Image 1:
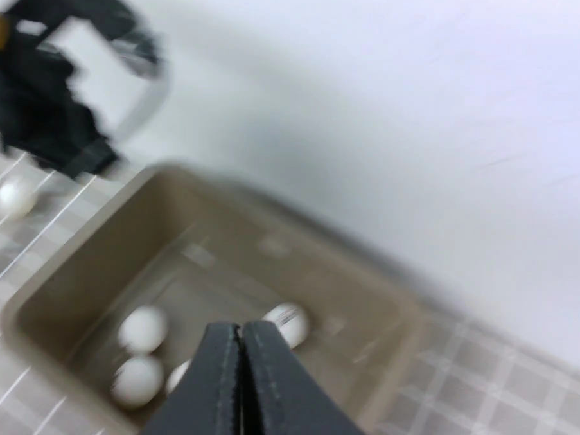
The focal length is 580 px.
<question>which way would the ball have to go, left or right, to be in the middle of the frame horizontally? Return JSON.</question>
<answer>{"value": "right"}</answer>
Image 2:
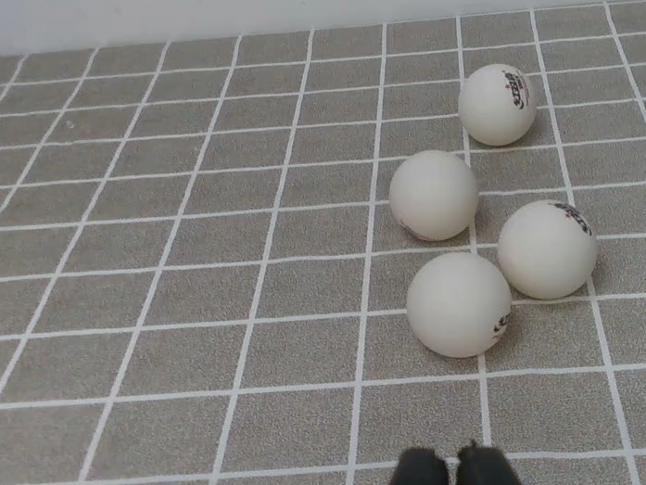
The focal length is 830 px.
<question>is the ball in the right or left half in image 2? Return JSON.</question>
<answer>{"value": "right"}</answer>
